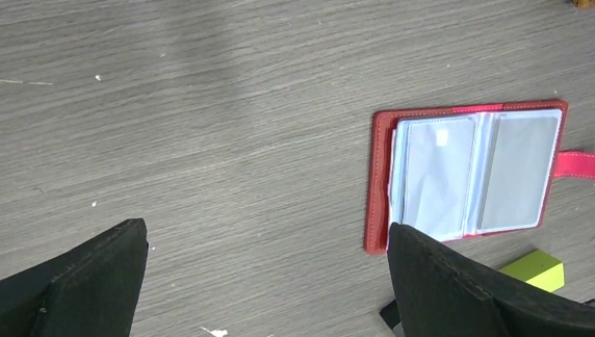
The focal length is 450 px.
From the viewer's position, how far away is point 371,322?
35.7cm

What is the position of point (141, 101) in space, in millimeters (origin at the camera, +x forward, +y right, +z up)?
(247, -87, 37)

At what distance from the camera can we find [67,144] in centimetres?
24.0

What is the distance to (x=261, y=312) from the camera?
31.9 centimetres

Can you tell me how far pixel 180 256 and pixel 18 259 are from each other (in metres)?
0.093

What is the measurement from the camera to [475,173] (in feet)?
1.094

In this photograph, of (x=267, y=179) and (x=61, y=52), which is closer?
(x=61, y=52)

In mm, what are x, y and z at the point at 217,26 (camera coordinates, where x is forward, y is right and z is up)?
(248, -45, 79)

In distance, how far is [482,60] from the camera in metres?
0.313

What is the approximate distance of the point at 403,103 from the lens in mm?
303

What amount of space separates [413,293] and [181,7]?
19.2cm

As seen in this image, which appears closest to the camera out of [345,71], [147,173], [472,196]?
[147,173]

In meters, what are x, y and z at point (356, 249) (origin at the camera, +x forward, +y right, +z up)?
(0.329, 0.042, -0.059)

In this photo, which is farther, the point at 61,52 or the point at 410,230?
the point at 61,52

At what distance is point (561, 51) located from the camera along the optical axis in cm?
33.3

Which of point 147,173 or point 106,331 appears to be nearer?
point 106,331

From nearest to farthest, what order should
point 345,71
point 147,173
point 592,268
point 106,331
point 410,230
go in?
point 106,331 < point 410,230 < point 147,173 < point 345,71 < point 592,268

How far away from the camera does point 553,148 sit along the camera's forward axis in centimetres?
34.9

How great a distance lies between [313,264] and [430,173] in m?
0.104

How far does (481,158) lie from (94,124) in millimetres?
260

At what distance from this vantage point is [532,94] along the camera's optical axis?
0.337m

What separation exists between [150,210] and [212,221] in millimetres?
39

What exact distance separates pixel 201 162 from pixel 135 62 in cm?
6.8
